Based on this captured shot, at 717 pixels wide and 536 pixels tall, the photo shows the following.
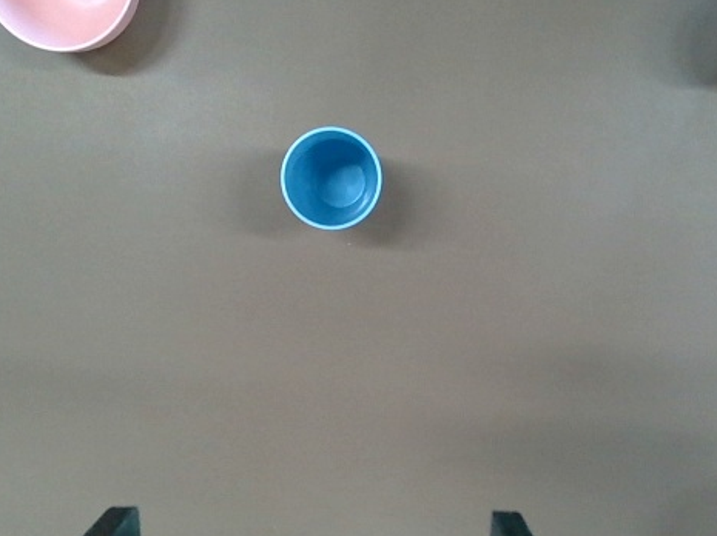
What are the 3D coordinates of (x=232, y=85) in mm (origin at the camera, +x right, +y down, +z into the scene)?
(-117, -169, 566)

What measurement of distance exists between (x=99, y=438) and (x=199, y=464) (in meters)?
0.11

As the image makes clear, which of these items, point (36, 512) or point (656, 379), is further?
point (36, 512)

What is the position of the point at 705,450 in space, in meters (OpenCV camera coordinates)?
(0.355, 0.187, 0.593)

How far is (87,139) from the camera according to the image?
0.58 metres

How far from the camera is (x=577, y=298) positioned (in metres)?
0.58

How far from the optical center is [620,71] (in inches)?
21.71

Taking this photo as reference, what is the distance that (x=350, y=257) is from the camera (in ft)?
1.91

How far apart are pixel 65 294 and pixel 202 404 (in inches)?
6.91

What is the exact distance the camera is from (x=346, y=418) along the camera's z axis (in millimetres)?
602

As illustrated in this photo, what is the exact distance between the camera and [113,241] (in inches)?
23.13

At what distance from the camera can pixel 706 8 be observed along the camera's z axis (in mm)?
543

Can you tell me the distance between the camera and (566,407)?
59.2cm

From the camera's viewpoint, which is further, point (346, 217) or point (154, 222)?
point (154, 222)

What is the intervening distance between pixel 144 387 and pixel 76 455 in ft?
0.36

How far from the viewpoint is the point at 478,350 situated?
58.8 cm

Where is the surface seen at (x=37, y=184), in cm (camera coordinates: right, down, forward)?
(-31.1, -8.1, 58.3)

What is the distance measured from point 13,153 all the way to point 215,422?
1.079 ft

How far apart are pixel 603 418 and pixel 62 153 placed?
0.59 m

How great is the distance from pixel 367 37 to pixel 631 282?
1.114ft

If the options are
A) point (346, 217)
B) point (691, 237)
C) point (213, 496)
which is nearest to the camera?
point (346, 217)

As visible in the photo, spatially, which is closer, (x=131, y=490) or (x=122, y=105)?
(x=122, y=105)

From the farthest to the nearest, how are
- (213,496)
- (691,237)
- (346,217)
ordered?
(213,496) > (691,237) > (346,217)
